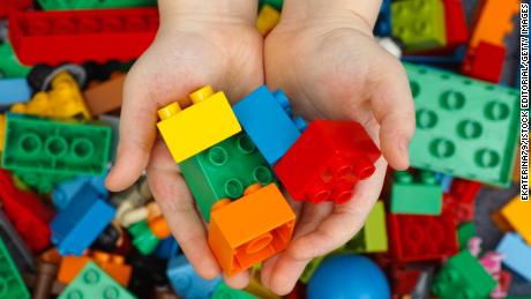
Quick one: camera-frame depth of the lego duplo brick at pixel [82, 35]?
I'd estimate 51.0 cm.
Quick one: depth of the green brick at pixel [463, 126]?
I'd estimate 53.6 cm.
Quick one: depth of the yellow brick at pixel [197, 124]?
I'd estimate 37.8 cm.
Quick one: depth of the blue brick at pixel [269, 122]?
I'd estimate 38.0 cm.
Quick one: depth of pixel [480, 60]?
I'd estimate 56.2 cm.
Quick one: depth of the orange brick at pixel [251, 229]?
I'd estimate 35.5 cm.
